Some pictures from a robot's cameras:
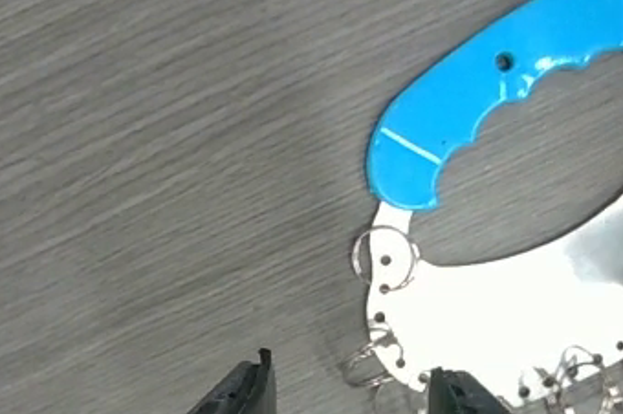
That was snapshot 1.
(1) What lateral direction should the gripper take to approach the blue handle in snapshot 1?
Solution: right
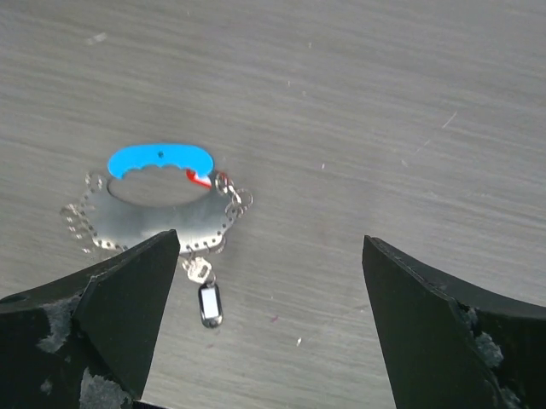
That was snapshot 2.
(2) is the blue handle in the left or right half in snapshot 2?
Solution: left
